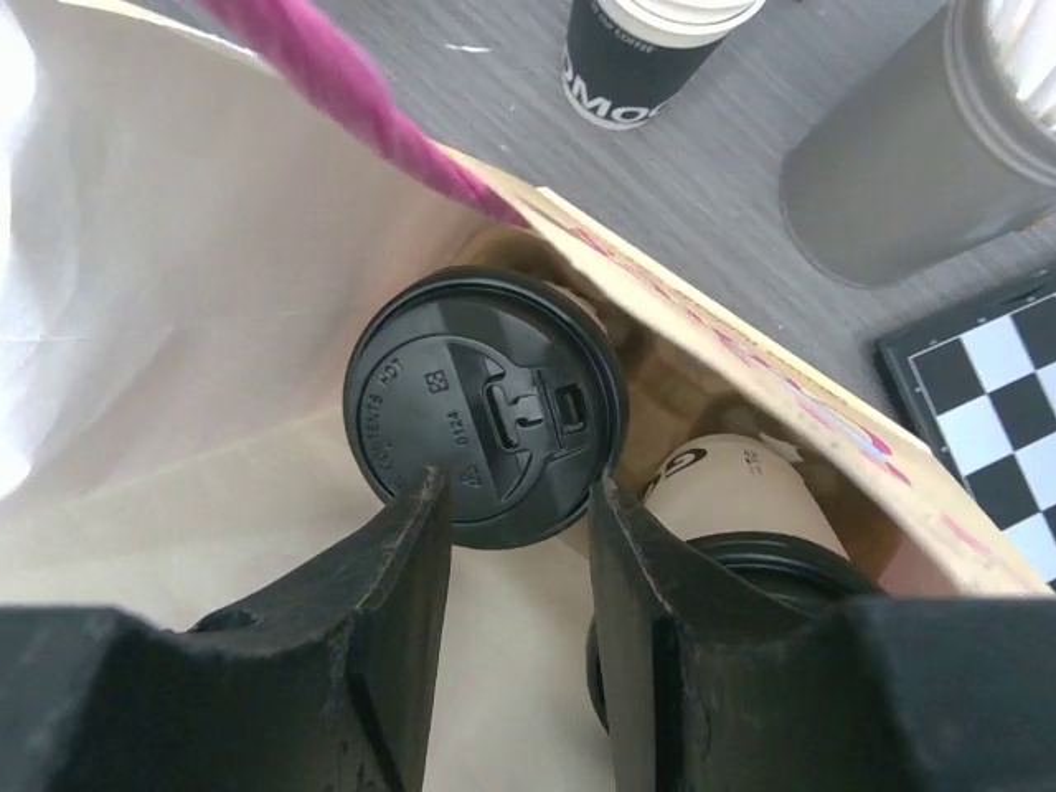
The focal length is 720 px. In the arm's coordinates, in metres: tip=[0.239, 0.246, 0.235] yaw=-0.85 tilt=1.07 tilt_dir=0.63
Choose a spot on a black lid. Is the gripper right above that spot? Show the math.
Black lid: pixel (485, 395)
Spot straight below the gripper: (495, 502)
Offset right in the image: about -0.003 m
Offset up in the image: about 0.028 m
Image right, in the arm's axes = (cos(yaw), sin(yaw)) = (cos(-0.85), sin(-0.85)) = (0.660, -0.751)
Image up, in the arm's axes = (-sin(yaw), cos(yaw)) = (0.751, 0.660)
Move = offset right * image right + offset up * image up = -0.003 * (0.660, -0.751) + 0.028 * (0.751, 0.660) = (0.019, 0.021) m
Target = tip + move = (0.239, 0.246) + (0.019, 0.021) = (0.258, 0.267) m
Distance to move = sqrt(0.019^2 + 0.021^2) = 0.028 m
Lined up (within 0.02 m)? 0.028 >= 0.02, so no
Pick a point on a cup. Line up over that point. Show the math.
Cup: pixel (641, 42)
Spot straight below the gripper: (495, 502)
Offset right in the image: about 0.072 m
Offset up in the image: about 0.206 m
Image right, in the arm's axes = (cos(yaw), sin(yaw)) = (cos(-0.85), sin(-0.85)) = (0.660, -0.751)
Image up, in the arm's axes = (-sin(yaw), cos(yaw)) = (0.751, 0.660)
Move = offset right * image right + offset up * image up = 0.072 * (0.660, -0.751) + 0.206 * (0.751, 0.660) = (0.202, 0.082) m
Target = tip + move = (0.239, 0.246) + (0.202, 0.082) = (0.441, 0.328) m
Distance to move = sqrt(0.202^2 + 0.082^2) = 0.218 m
Lined up to begin with (within 0.02 m)? 0.218 >= 0.02, so no
